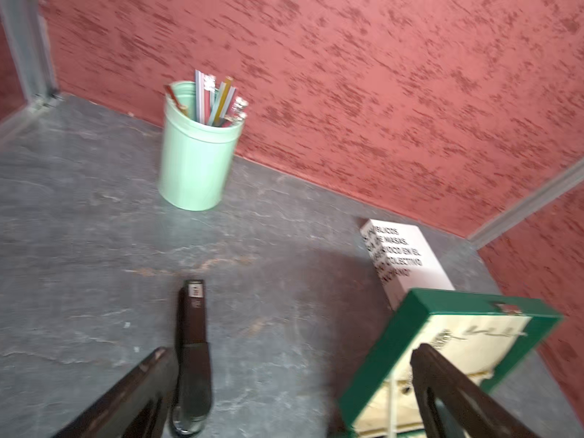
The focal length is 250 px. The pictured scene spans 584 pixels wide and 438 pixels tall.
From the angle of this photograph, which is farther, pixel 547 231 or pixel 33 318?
pixel 547 231

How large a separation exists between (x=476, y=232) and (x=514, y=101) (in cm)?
44.8

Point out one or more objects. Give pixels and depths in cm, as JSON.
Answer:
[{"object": "grey table", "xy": [58, 227], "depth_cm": 31.5}]

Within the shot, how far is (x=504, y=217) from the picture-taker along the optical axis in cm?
77.3

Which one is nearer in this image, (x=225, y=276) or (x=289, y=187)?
(x=225, y=276)

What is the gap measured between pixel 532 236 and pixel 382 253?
55.0 cm

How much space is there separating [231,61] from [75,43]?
0.266 metres

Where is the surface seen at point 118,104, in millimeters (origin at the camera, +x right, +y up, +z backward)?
(-352, 217, -498)

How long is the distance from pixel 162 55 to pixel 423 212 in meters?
0.771

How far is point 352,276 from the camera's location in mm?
480

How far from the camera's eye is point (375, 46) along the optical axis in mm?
444

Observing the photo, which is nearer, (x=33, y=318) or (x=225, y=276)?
(x=33, y=318)

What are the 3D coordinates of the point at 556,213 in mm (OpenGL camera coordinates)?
(732, 14, -678)

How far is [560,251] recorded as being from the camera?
25.61 inches

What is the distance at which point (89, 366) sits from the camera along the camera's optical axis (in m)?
0.250

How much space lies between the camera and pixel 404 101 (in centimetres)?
51.7

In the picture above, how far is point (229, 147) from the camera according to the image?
359 millimetres

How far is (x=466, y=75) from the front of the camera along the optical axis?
485 mm
